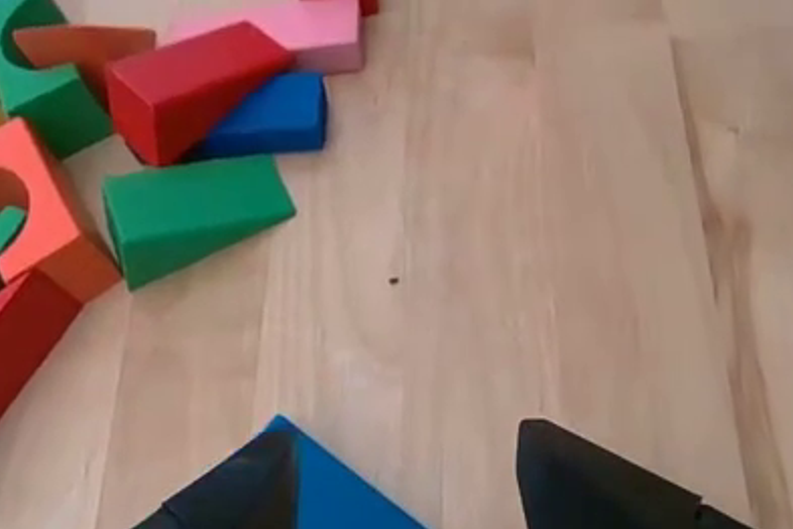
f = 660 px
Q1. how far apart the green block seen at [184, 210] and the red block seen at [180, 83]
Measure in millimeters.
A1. It comes to 42 mm.

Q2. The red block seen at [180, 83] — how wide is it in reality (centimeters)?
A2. Around 3.0 cm across.

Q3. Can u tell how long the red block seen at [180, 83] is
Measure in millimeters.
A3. Best guess, 62 mm.

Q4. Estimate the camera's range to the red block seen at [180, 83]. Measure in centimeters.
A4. 21.5 cm from the camera.

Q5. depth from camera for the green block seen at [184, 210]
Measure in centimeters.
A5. 21.7 cm.

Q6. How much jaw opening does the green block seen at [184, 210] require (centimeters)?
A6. Maybe 3.2 cm.

